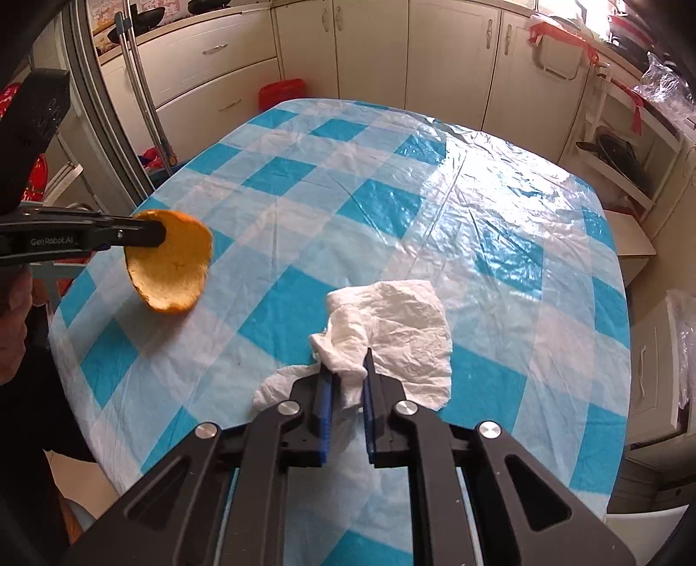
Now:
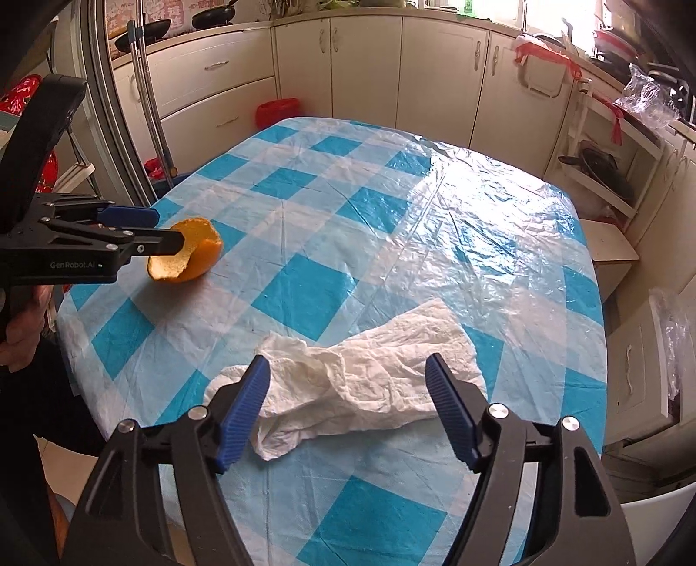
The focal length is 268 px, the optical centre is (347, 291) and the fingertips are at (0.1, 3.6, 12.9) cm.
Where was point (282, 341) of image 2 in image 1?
[273, 381]
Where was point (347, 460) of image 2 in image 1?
[344, 516]
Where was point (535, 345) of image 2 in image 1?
[561, 379]
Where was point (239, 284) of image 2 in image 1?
[225, 305]
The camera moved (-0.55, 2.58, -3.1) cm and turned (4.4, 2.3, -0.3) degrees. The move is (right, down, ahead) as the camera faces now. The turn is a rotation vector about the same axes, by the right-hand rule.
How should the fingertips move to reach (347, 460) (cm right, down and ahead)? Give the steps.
Same point in image 1: (344, 516)
Lens distortion: too large to triangulate
Depth ≈ 11.5 cm
Right of the camera ≈ 0.0 cm
Down from the camera ≈ 8.4 cm
From the fingertips = (right, down, depth) - fingertips = (0.0, 8.4, 11.5) - (0.1, 3.6, 12.9) = (-0.1, 4.8, -1.4) cm
Is that point where the fingertips would close? no
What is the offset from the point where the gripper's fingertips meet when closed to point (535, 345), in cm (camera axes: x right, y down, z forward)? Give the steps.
Same point in image 1: (561, 379)
Lens distortion: too large to triangulate
Depth ≈ 15.0 cm
Right of the camera ≈ 13.1 cm
Down from the camera ≈ 3.7 cm
From the fingertips = (right, down, depth) - fingertips = (13.1, 3.7, 15.0) - (0.1, 3.6, 12.9) = (13.0, 0.1, 2.1) cm
Is that point where the fingertips would close? no
